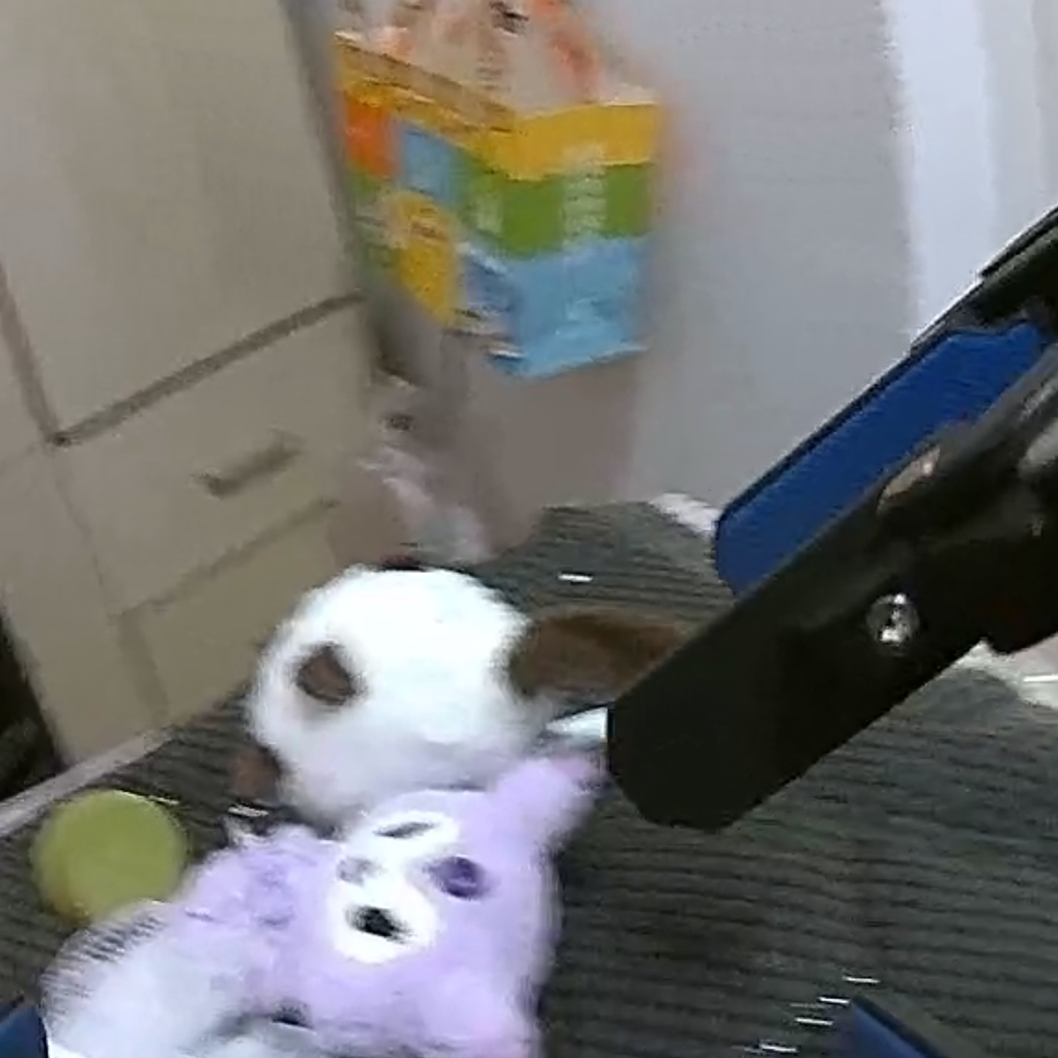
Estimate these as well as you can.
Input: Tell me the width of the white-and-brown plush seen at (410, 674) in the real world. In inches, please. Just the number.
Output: 2.3
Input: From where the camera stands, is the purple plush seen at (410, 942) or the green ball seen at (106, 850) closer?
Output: purple plush
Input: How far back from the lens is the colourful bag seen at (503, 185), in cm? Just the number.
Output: 85.8
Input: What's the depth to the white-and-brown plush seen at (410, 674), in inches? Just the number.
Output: 13.4
